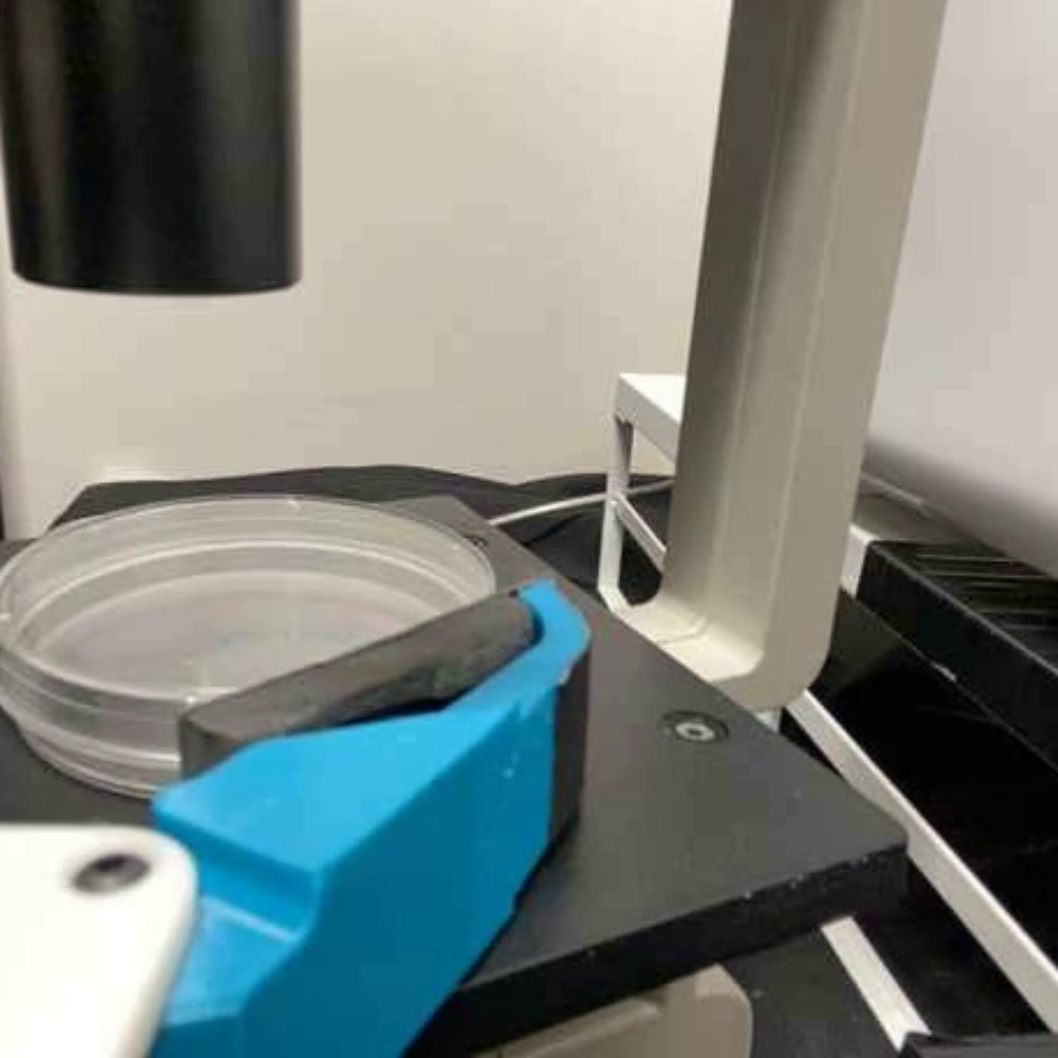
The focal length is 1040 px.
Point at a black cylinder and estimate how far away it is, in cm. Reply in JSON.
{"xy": [142, 54], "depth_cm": 13.6}
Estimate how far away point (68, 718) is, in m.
0.15
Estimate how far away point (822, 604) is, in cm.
22.6
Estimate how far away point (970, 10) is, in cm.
31.4
